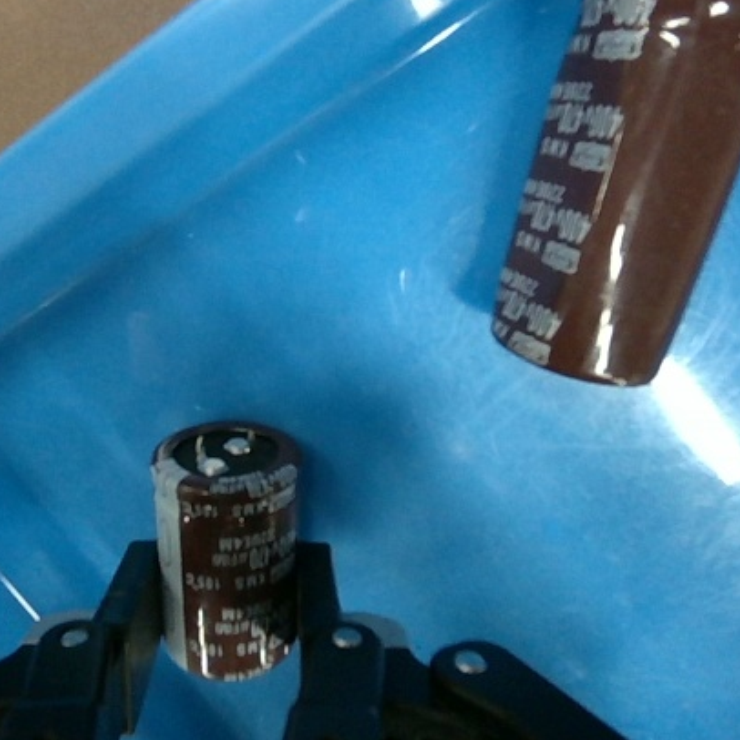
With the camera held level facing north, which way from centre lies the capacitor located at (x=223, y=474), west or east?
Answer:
west
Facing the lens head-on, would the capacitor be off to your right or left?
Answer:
right
